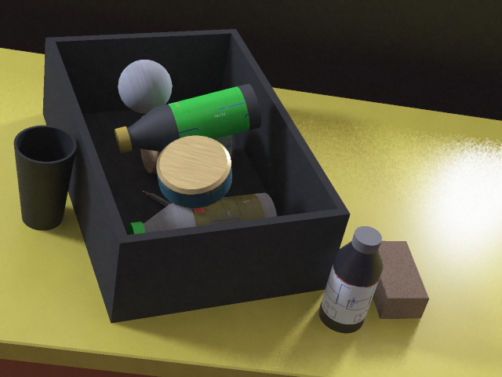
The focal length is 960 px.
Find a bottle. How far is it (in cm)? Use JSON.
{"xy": [352, 282], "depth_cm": 102.8}
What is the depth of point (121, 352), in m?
1.00
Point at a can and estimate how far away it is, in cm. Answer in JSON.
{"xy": [194, 171], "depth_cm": 107.5}
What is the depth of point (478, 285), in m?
1.18
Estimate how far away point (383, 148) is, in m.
1.36
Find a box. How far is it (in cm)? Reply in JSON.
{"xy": [399, 283], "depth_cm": 110.4}
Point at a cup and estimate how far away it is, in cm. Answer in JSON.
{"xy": [44, 177], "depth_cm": 105.9}
